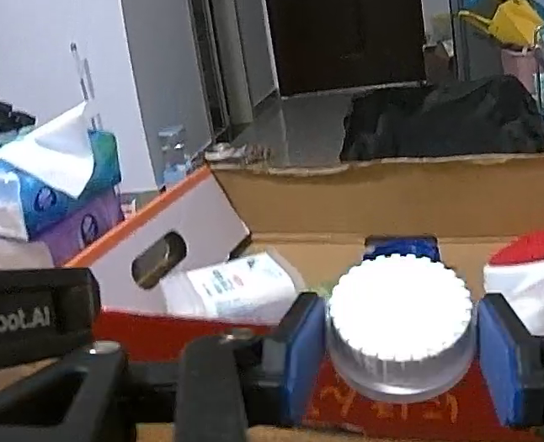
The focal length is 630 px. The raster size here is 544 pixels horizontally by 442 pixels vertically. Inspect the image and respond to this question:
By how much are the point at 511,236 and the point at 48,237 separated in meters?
0.361

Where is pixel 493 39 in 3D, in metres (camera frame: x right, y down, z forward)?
(0.982, -0.820, 2.617)

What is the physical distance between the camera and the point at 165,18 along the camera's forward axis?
122.65 inches

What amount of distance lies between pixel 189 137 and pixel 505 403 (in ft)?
10.981

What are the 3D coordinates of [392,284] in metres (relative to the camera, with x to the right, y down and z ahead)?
(0.028, 0.015, 0.148)

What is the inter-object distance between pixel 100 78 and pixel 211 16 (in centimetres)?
131.8

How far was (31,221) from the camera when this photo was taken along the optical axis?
0.466 meters

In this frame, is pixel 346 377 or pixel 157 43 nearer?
pixel 346 377

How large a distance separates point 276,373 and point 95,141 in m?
0.461

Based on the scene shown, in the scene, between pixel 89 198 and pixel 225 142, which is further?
pixel 225 142

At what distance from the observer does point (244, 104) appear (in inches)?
158.19

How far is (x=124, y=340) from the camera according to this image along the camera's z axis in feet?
1.075

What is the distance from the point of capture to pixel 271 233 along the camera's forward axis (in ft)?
1.760

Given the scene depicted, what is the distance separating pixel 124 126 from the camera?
2848 millimetres

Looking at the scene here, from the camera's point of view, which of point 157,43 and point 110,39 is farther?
point 157,43

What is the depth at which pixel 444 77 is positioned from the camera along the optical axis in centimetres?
403.0

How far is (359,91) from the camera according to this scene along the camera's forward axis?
4.634 m
